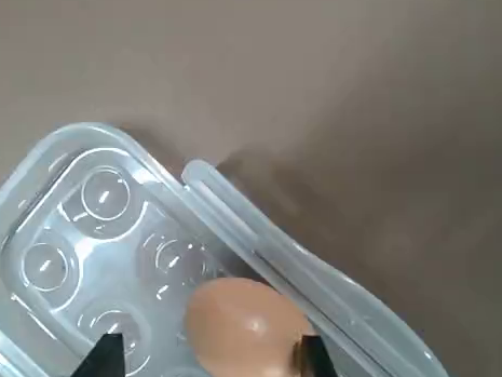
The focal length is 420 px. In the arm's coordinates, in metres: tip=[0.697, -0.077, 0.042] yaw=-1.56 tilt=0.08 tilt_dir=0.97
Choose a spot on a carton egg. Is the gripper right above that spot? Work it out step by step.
Carton egg: at (245, 337)
Spot straight below the gripper: (216, 342)
Gap right in the picture ≈ 0.011 m
Gap up in the picture ≈ 0.002 m
Picture right, in the arm's axes = (cos(yaw), sin(yaw)) = (cos(-1.56), sin(-1.56)) = (0.011, -1.000)
Picture up, in the arm's axes = (-sin(yaw), cos(yaw)) = (1.000, 0.011)
Move = gap right × picture right + gap up × picture up = 0.011 × (0.011, -1.000) + 0.002 × (1.000, 0.011) = (0.002, -0.011) m
New position = tip + move = (0.697, -0.077) + (0.002, -0.011) = (0.699, -0.088) m
Distance to move = √(0.002² + (-0.011)²) = 0.011 m
Lined up (within 0.02 m)? 0.011 < 0.02, so yes
